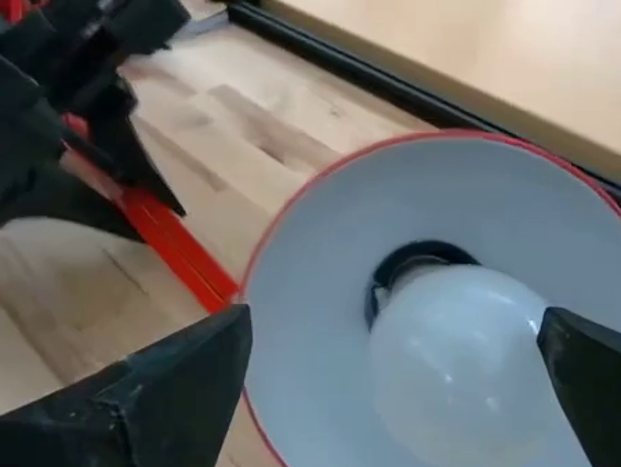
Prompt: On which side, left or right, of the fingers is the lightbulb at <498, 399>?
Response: Easy: right.

